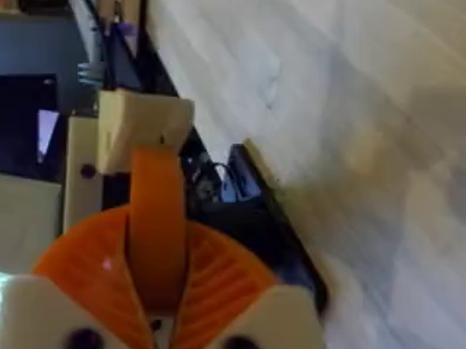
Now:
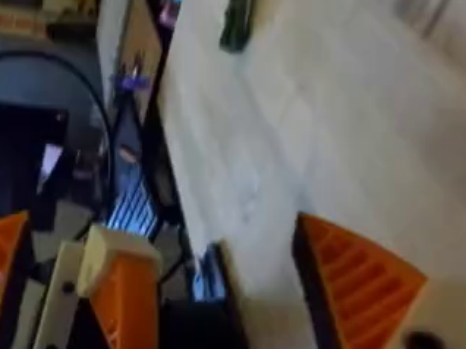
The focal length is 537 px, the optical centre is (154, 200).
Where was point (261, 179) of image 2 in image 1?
[282, 56]
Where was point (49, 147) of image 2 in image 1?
[43, 113]
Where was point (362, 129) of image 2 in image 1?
out of view
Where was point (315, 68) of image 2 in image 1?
out of view
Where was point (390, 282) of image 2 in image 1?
on the gripper
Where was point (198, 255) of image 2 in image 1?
[221, 163]
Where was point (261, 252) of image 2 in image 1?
[294, 134]
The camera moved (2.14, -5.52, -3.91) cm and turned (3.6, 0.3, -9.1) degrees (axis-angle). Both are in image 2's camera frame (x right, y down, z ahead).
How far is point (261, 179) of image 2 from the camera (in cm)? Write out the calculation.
In image 1: (282, 56)
Lens distortion: small
Without the rotation = (282, 56) rotated by (-3.6, -0.3, 9.1) degrees = (296, 113)
Disparity in y = 113 - 179 = -66 px
Pixels from centre = 113 - 200 = -87 px
Depth = (focal length * move down - pixels from centre * move ahead) / disparity = (537 * (-5.52) - (-87) * (-3.91)) / (-66) = (-2964.24 - 340.17) / (-66) = -3304.41 / (-66) = 50.1 cm
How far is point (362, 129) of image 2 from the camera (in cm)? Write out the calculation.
In image 1: out of view, so can't triangulate
Estimated depth: about 35.7 cm
